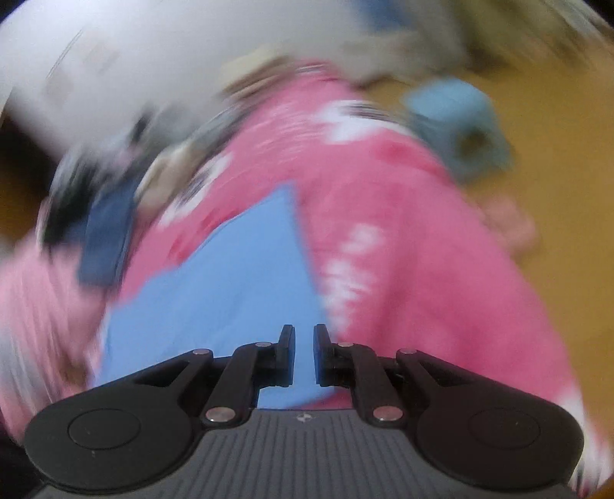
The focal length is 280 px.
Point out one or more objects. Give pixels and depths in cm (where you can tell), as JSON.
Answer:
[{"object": "wooden floor", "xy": [556, 192]}, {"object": "blue stool", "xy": [456, 123], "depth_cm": 66.5}, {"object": "pink bedspread", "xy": [422, 269], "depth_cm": 20.5}]

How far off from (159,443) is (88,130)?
7.884ft

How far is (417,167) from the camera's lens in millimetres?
276

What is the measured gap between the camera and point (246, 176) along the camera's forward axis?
502 millimetres

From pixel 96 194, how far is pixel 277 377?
850mm

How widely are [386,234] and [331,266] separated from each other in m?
0.056

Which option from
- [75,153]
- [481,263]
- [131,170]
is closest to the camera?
[481,263]

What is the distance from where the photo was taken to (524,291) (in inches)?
6.30

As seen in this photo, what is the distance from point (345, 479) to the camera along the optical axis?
3.8 centimetres

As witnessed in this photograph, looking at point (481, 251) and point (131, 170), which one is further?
point (131, 170)

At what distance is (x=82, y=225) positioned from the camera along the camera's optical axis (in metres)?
0.637

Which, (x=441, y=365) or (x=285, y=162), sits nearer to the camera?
(x=441, y=365)

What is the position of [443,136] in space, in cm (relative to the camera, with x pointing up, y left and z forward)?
(36.7, -40.8, 70.6)

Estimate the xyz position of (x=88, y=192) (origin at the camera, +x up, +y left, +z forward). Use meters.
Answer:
(0.205, 0.631, 0.643)

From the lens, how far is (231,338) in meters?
0.271

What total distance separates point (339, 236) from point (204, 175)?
536mm

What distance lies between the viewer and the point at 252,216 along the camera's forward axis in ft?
1.233

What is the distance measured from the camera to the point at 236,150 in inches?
25.05
